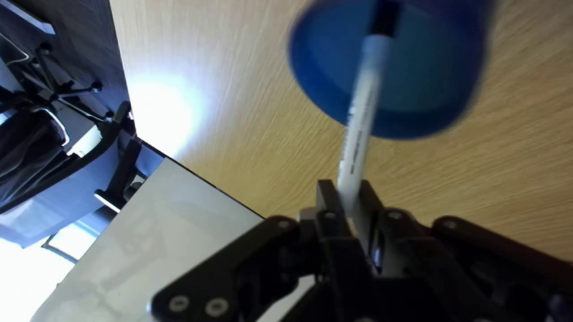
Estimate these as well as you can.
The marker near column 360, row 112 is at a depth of 14 cm.
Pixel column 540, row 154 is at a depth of 21 cm.
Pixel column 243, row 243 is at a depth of 11 cm.
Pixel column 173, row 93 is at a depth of 38 cm.
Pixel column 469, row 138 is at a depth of 23 cm.
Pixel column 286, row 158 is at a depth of 37 cm.
